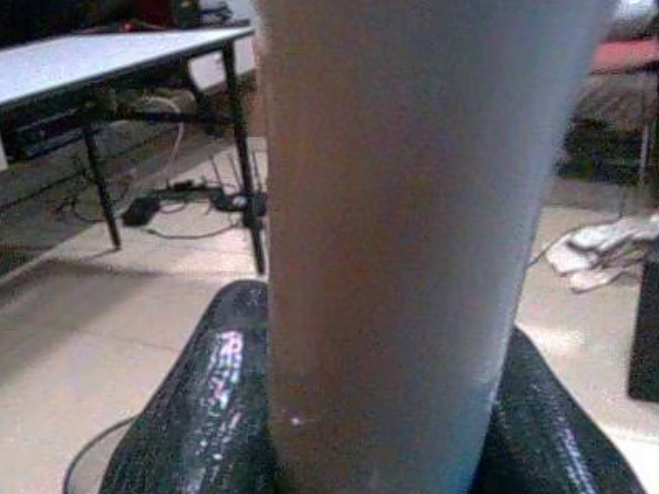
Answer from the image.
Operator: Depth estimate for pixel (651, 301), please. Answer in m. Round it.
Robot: 1.11 m
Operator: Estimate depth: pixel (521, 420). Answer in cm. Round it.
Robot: 6 cm
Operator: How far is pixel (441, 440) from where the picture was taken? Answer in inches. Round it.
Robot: 2 in
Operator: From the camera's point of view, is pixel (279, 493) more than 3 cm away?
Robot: yes
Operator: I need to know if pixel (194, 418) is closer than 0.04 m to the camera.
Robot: no
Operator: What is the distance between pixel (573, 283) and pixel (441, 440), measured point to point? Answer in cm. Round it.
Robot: 158 cm
